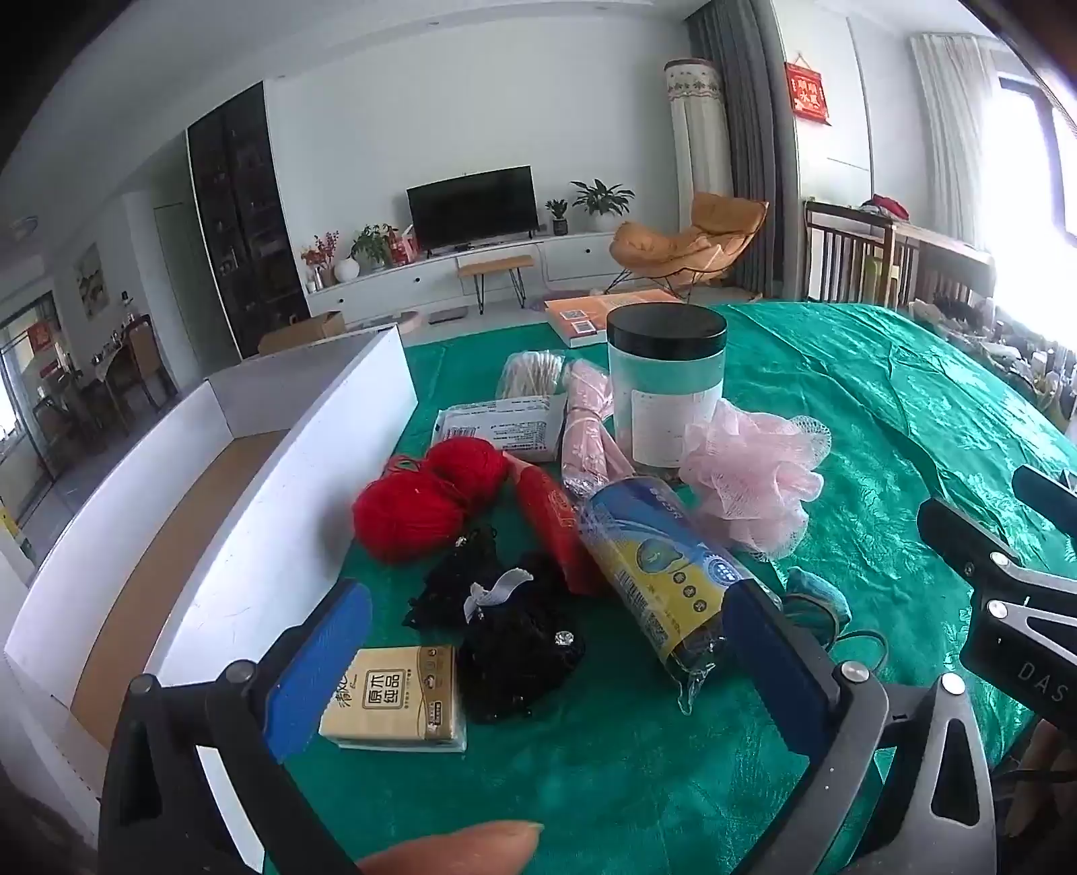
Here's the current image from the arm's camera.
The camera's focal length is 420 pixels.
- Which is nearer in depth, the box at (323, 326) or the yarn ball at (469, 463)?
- That's the yarn ball.
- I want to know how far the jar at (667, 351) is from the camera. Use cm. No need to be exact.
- 25 centimeters.
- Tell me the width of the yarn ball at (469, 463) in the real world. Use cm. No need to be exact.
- 5 centimeters or so.
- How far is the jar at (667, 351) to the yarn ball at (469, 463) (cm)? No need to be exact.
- Around 15 centimeters.
